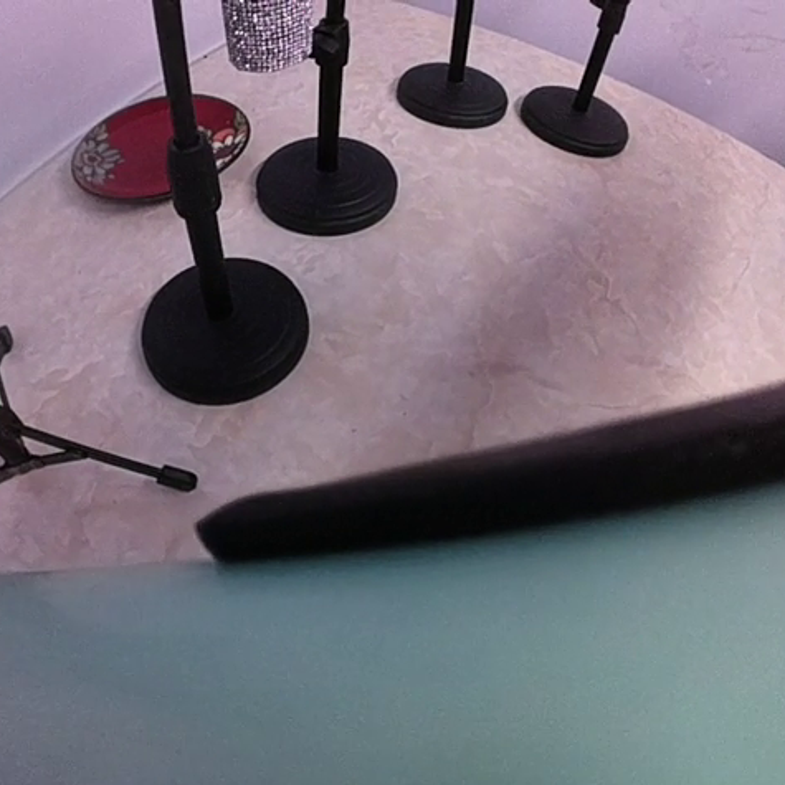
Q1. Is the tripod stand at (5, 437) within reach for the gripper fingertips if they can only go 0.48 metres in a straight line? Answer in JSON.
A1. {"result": true}

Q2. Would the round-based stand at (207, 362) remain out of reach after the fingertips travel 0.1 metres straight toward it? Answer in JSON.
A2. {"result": true}

